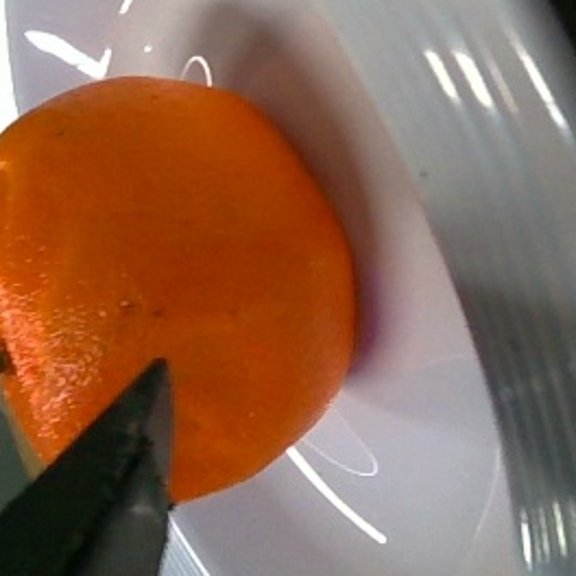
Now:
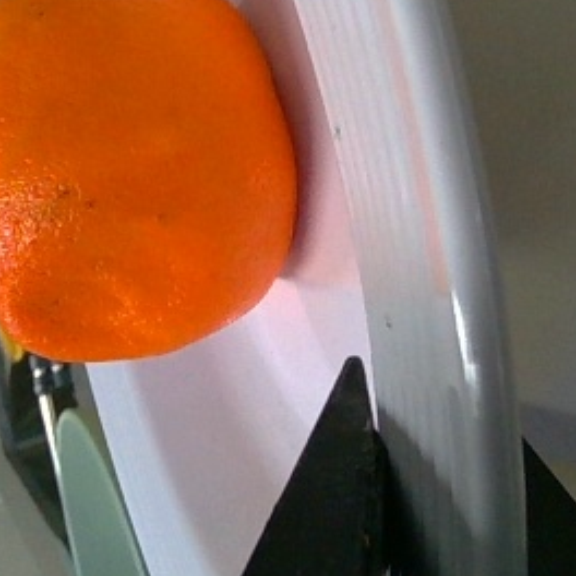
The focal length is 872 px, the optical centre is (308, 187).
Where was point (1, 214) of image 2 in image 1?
moved
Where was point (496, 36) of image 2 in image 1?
out of view
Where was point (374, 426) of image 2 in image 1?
on the gripper
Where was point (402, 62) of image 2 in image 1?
moved
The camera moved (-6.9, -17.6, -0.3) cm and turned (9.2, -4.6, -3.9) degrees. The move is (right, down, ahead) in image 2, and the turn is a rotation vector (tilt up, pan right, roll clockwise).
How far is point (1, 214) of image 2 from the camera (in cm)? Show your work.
In image 1: it moved, so can't triangulate
Depth: about 13.3 cm
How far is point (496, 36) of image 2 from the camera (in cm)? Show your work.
In image 1: out of view, so can't triangulate
Depth: about 15.1 cm
